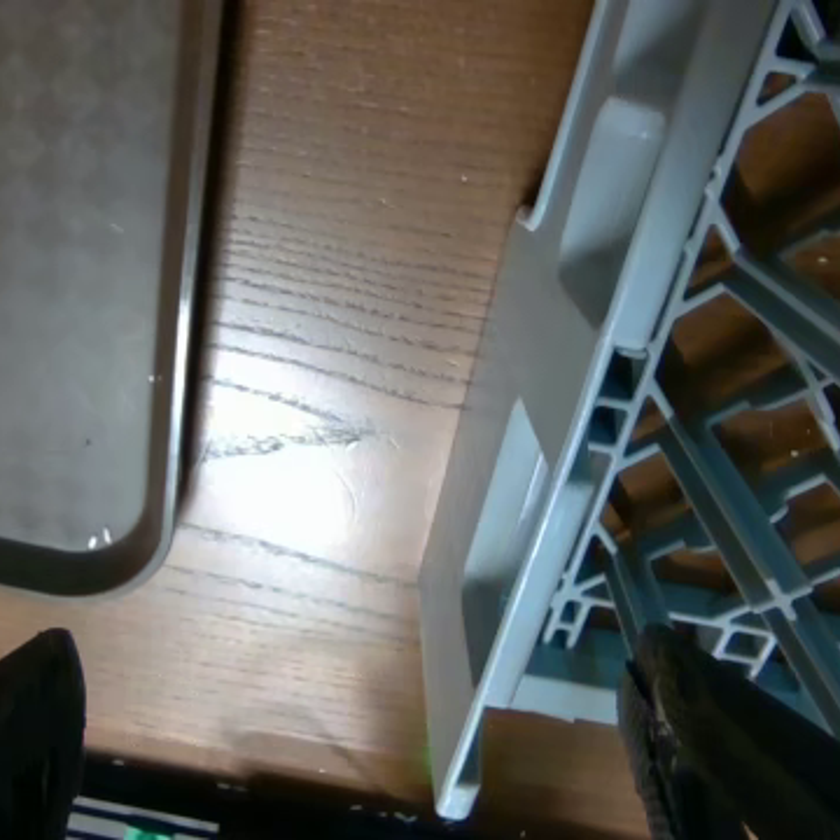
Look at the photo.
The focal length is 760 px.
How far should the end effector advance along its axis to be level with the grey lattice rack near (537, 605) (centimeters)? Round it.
approximately 6 centimeters
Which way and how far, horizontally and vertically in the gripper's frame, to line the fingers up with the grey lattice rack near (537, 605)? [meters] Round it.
0.04 meters to the right, 0.04 meters down
